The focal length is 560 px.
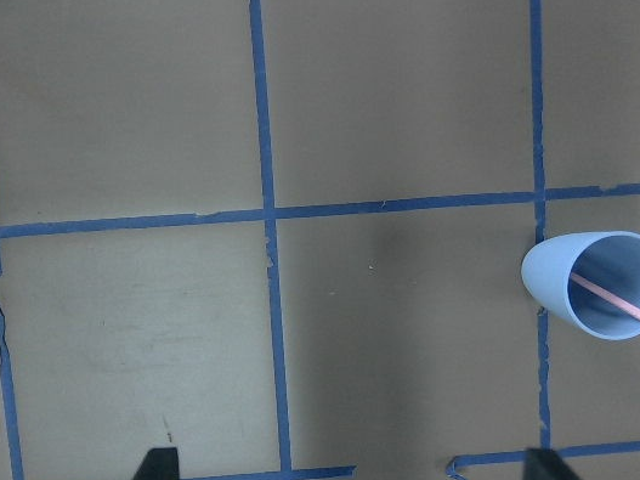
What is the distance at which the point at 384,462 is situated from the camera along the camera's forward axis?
0.513 m

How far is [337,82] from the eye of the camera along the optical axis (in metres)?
0.492

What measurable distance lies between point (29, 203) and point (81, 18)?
16.2 cm

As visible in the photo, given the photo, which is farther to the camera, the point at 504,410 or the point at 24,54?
the point at 504,410

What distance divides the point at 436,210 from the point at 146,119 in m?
0.264

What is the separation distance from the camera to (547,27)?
0.501 meters

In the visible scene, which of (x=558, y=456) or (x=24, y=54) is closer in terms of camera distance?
(x=558, y=456)

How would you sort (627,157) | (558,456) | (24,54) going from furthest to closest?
(627,157) → (24,54) → (558,456)

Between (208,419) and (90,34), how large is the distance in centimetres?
34.9

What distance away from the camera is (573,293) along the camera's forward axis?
1.656 feet

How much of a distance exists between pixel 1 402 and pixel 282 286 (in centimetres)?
27.0

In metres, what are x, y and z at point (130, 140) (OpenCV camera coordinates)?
(-0.163, -0.085, 0.482)

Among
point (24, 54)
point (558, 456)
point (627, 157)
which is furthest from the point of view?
point (627, 157)

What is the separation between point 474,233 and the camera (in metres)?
0.507

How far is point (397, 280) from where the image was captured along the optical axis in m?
0.505

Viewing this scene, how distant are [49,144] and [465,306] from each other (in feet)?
1.283

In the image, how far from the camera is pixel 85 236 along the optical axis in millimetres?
484

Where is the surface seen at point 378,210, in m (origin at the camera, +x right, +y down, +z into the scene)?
(0.051, -0.026, 0.500)

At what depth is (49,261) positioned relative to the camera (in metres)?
0.483

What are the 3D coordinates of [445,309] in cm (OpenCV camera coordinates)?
(11.2, 6.2, 50.9)

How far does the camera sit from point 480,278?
50.9cm

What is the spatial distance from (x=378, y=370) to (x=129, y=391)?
224 millimetres
